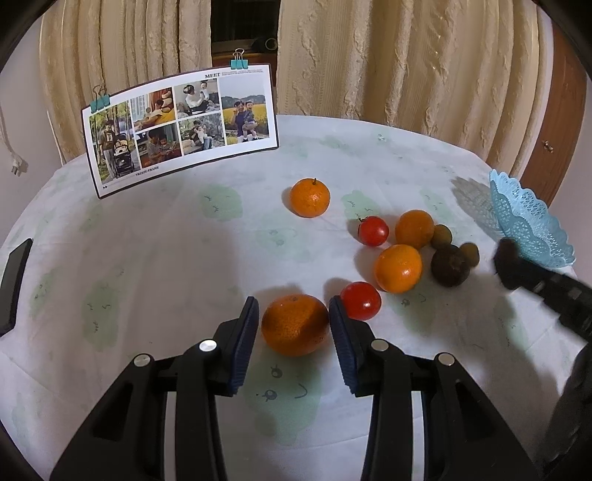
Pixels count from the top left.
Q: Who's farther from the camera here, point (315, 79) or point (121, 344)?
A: Looks like point (315, 79).
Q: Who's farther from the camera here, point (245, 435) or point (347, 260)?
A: Looks like point (347, 260).
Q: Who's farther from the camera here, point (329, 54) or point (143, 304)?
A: Looks like point (329, 54).
